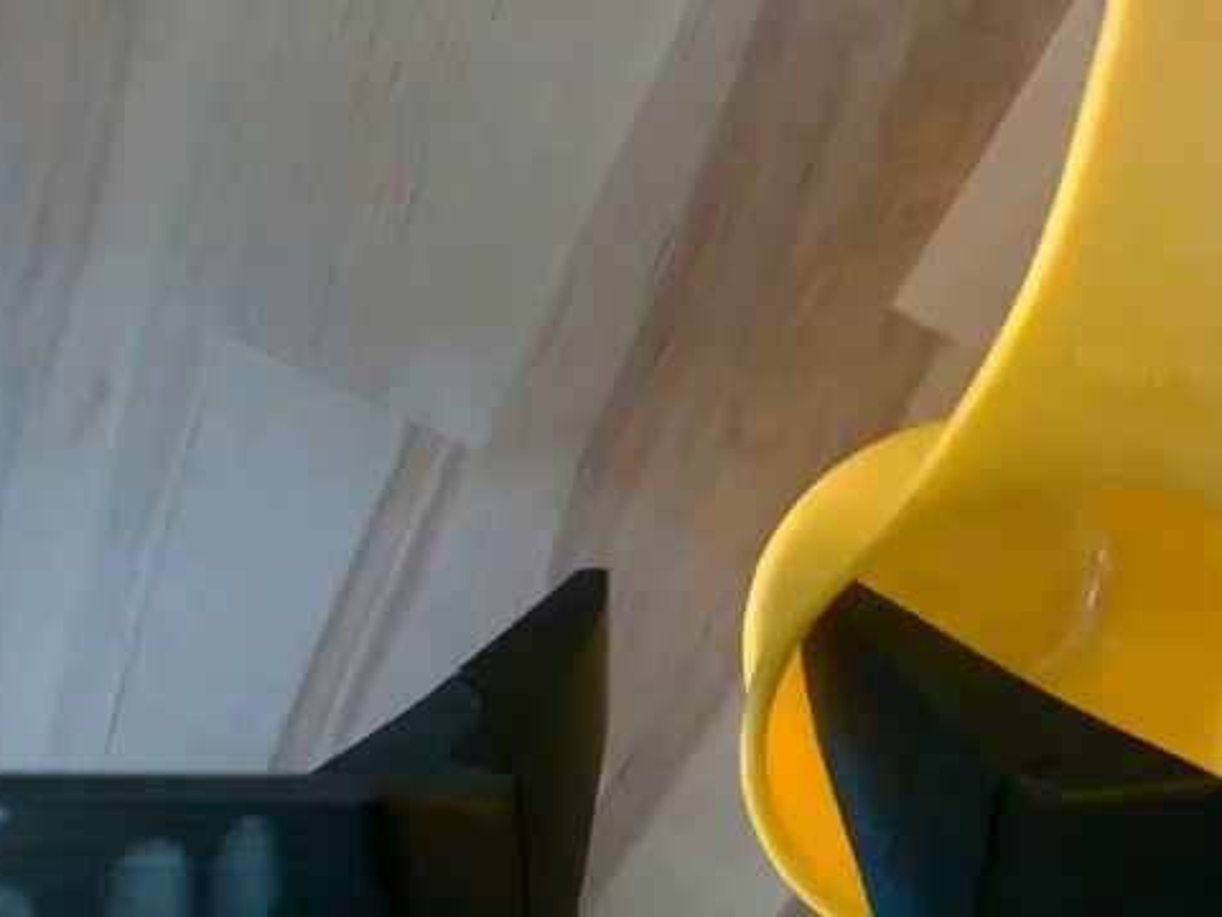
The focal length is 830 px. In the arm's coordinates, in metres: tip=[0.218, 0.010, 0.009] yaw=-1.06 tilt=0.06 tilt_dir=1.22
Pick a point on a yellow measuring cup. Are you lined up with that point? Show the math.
Yellow measuring cup: pixel (1111, 523)
Going straight down, the gripper lands at: (709, 539)
Gap right in the image ≈ 0.056 m
Gap up in the image ≈ 0.009 m
Image right, in the arm's axes = (cos(yaw), sin(yaw)) = (cos(-1.06), sin(-1.06)) = (0.489, -0.872)
Image up, in the arm's axes = (-sin(yaw), cos(yaw)) = (0.872, 0.489)
Move = gap right × image right + gap up × image up = 0.056 × (0.489, -0.872) + 0.009 × (0.872, 0.489) = (0.035, -0.044) m
Goal = tip + move = (0.218, 0.010) + (0.035, -0.044) = (0.253, -0.034) m
Distance to move = √(0.035² + (-0.044)²) = 0.056 m
Lined up (within 0.02 m)? 0.056 ≥ 0.02, so no
